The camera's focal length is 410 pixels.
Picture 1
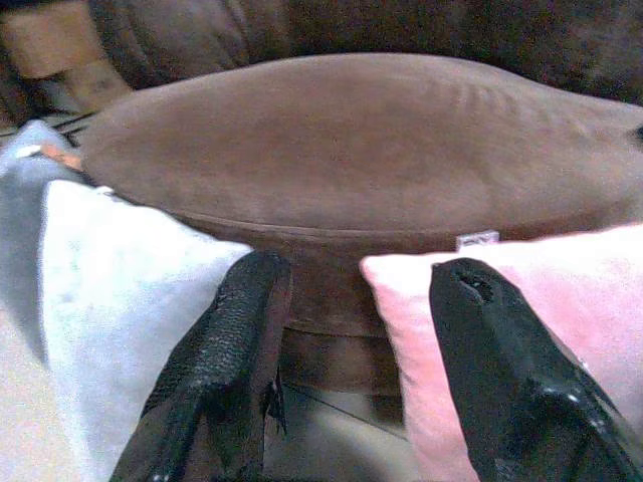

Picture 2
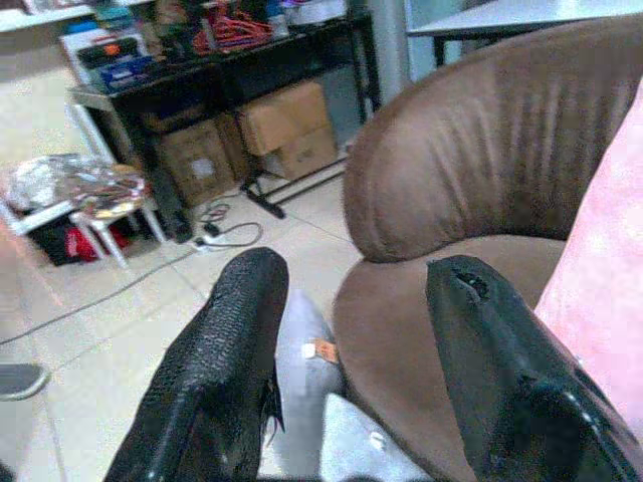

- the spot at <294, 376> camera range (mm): 659
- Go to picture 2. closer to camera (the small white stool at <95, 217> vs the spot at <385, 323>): spot at <385, 323>
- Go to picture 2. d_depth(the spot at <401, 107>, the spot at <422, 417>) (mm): 238
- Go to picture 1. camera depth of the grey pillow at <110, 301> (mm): 333
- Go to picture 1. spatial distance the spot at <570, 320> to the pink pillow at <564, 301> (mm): 14
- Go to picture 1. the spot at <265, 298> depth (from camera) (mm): 72
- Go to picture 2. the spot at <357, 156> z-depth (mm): 789
